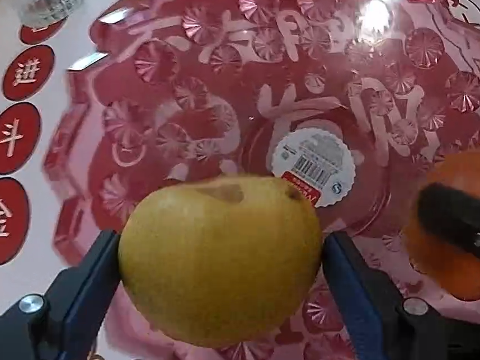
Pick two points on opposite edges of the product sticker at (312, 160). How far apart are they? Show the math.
Actual span ≈ 5.4 cm
Edges: (283, 138), (349, 189)
Span in pixels = √((349 - 283)² + (189 - 138)²) = 83 px
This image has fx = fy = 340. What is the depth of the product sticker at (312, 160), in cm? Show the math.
Distance = focal length × actual span / span in pixels = 340 × 5.4 / 83 = 22.1 cm
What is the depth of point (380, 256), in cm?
18.3
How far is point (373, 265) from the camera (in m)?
0.180
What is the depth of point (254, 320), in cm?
9.2
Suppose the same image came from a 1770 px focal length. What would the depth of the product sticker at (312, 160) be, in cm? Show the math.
Distance = focal length × actual span / span in pixels = 1770 × 5.4 / 83 = 115.2 cm
